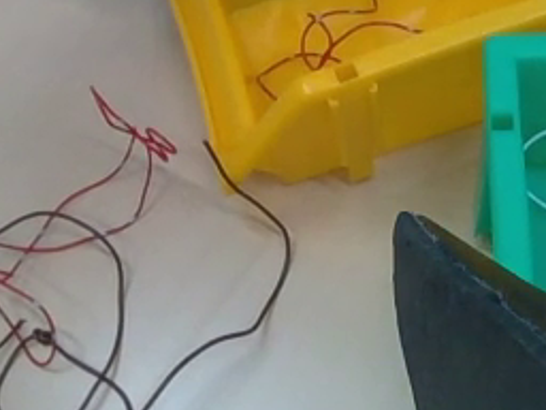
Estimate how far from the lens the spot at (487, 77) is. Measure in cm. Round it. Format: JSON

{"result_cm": 28}

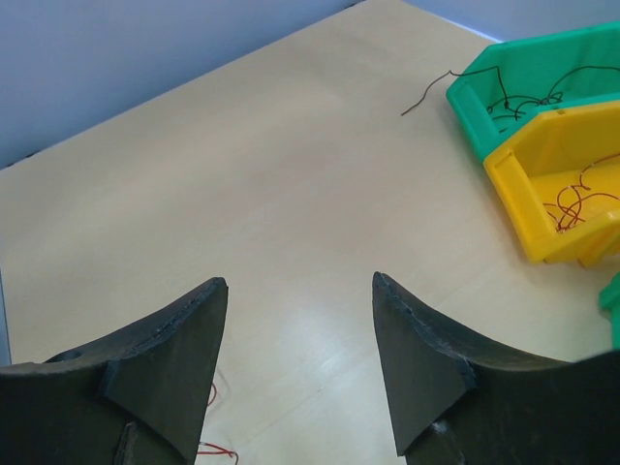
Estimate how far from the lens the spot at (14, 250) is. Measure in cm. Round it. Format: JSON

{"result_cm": 44}

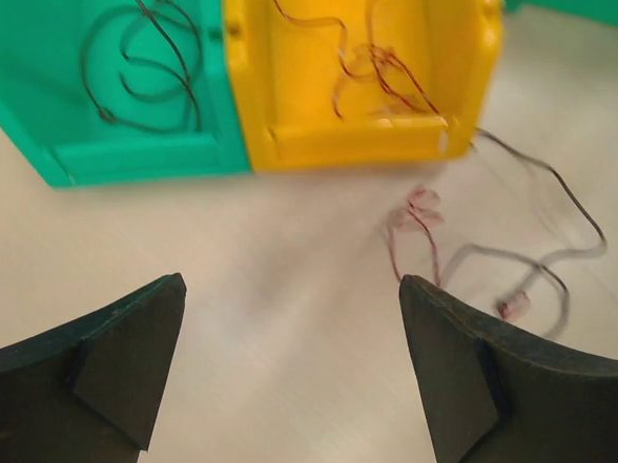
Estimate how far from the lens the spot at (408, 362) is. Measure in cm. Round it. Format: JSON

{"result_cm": 26}

